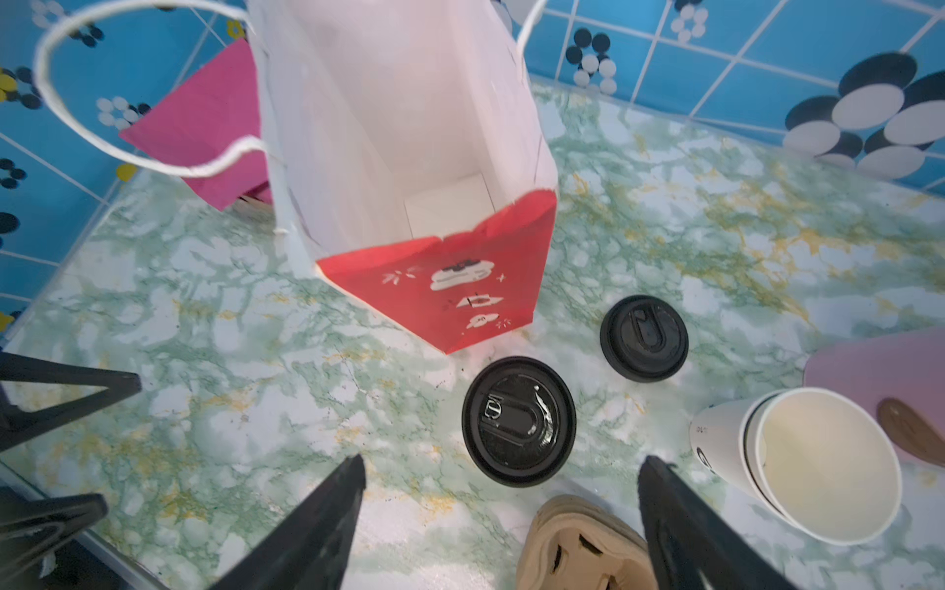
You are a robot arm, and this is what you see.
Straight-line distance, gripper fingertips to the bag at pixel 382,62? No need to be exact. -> ~31 centimetres
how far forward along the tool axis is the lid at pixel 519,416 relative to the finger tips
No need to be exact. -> ~11 centimetres
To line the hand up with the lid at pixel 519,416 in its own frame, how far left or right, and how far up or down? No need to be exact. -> 2 centimetres right, 10 centimetres down
